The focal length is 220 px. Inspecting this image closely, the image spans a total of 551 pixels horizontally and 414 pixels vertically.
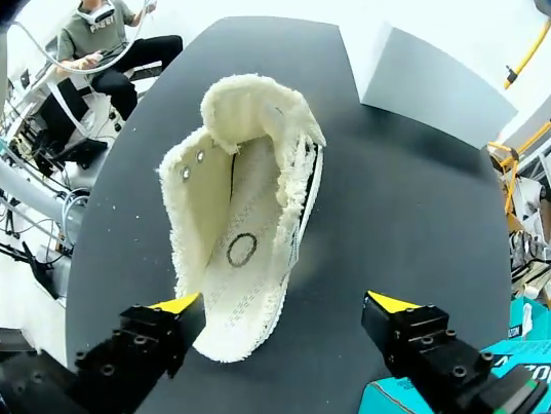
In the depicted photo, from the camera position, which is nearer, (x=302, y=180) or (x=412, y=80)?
(x=302, y=180)

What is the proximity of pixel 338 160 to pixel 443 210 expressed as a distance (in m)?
0.160

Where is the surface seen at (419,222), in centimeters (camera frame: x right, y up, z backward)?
(16.9, -1.6, -21.4)

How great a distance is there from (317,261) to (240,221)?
8.1 cm

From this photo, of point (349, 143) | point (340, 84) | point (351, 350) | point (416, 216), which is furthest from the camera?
point (340, 84)

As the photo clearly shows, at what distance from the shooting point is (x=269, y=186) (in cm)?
21.2

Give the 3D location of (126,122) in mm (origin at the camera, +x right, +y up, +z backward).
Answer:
(-235, 136, -263)

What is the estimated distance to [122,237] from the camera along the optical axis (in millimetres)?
195

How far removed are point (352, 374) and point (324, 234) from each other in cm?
14.6

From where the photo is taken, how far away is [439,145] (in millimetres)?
267

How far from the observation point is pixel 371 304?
0.090 m

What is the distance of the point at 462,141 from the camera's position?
0.280 metres

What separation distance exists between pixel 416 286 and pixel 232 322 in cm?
19.1

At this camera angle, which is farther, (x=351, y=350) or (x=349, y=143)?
(x=349, y=143)

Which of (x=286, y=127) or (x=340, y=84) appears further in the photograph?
(x=340, y=84)

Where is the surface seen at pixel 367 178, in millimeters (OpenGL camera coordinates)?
(106, 34, -232)

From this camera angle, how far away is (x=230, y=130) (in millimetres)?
140

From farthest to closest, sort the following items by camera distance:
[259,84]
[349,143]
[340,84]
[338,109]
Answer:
1. [340,84]
2. [338,109]
3. [349,143]
4. [259,84]

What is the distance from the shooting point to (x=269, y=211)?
0.663 feet

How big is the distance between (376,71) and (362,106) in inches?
2.50

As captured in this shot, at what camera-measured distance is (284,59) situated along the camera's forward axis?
326 mm

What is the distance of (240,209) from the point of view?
0.202 m

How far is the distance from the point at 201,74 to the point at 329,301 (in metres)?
0.382
